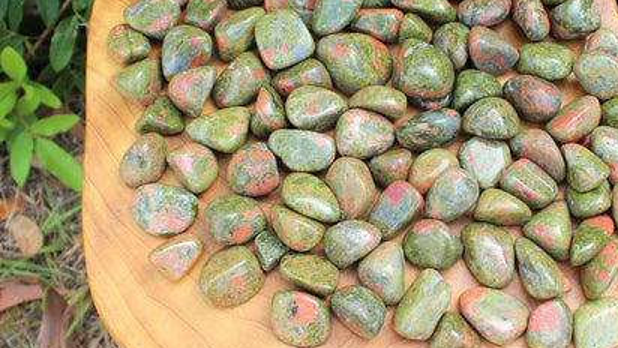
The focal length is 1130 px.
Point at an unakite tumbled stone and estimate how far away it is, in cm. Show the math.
Location: (422, 306)
Endpoints: (407, 338), (438, 273)
Span in pixels = sqrt((438 - 407)**2 + (338 - 273)**2) = 72 px
Actual span ~ 2.5 cm
Depth = focal length * actual span / span in pixels = 1130 * 2.5 / 72 = 39.2 cm
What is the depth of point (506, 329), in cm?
40.0
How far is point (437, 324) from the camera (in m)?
0.401
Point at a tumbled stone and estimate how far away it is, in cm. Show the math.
Location: (354, 60)
Endpoints: (317, 48), (390, 72)
Span in pixels = sqrt((390 - 317)**2 + (72 - 48)**2) = 77 px
Actual span ~ 3.0 cm
Depth = focal length * actual span / span in pixels = 1130 * 3.0 / 77 = 44.0 cm
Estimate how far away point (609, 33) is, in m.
0.438
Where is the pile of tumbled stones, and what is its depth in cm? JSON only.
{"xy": [392, 158], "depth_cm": 42.5}
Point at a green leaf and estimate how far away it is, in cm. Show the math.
Location: (20, 155)
Endpoints: (20, 128), (20, 185)
Span in pixels = 185 - 128 = 57 px
Actual span ~ 2.4 cm
Depth = focal length * actual span / span in pixels = 1130 * 2.4 / 57 = 47.6 cm
